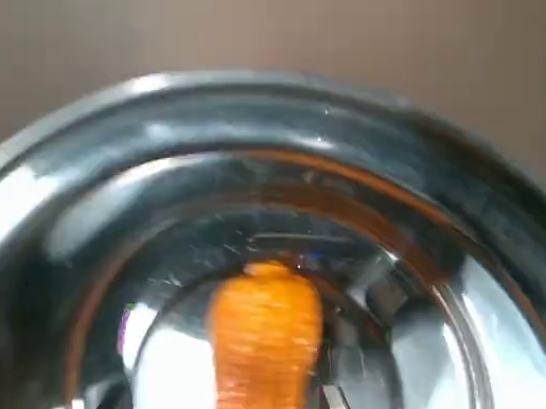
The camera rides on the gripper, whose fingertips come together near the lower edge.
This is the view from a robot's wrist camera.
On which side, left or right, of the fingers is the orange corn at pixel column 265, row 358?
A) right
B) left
A)
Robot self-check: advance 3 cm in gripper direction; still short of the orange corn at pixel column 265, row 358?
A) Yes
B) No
B)
